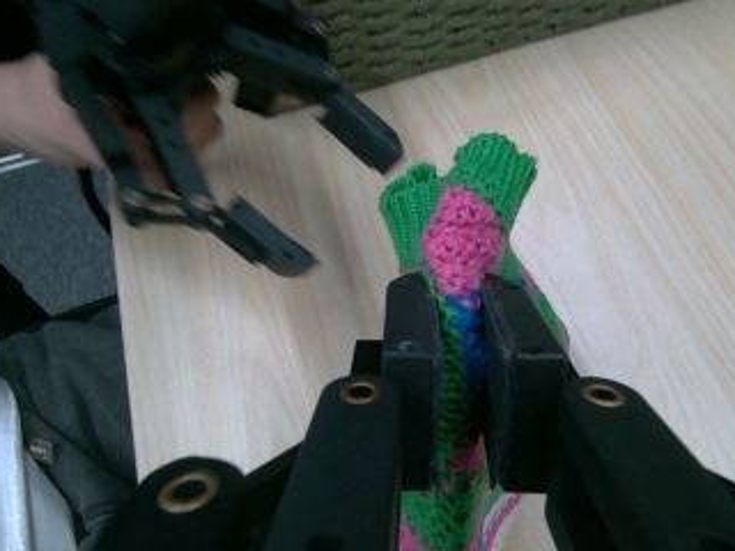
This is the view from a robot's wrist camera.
- pixel column 210, row 430 ↔ the knitted sock at column 465, row 235 distance: 208 millimeters
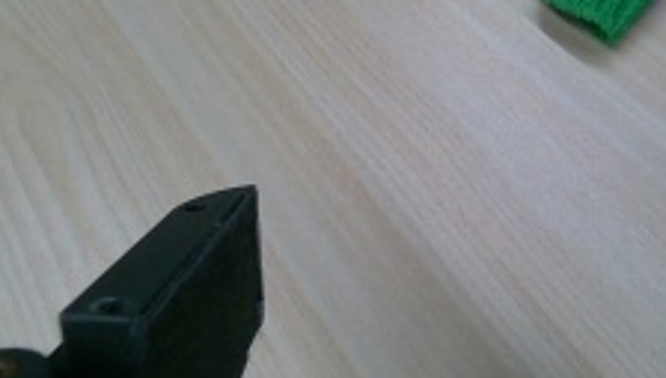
- pixel column 628, row 7 ↔ pixel column 343, row 203 distance: 91 millimeters
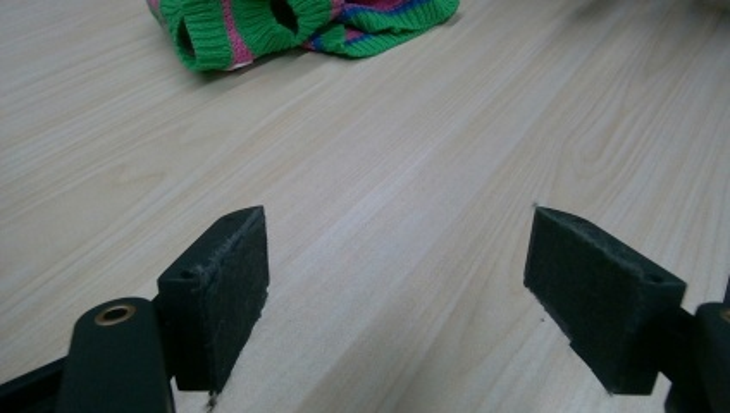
- pixel column 37, row 281 ↔ the cloth at column 293, row 26 distance: 198 millimeters
